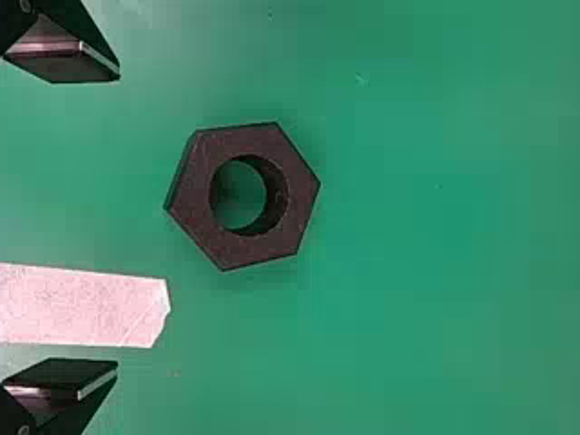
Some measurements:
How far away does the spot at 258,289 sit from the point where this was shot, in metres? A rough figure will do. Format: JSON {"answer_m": 0.30}
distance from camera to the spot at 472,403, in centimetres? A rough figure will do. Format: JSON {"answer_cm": 38}
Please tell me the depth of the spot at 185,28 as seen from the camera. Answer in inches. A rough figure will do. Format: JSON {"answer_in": 11}
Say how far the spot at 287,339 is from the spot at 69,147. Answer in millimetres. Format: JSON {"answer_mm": 209}
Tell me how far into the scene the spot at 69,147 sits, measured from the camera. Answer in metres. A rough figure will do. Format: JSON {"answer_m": 0.26}
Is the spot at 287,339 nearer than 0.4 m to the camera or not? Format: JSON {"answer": true}
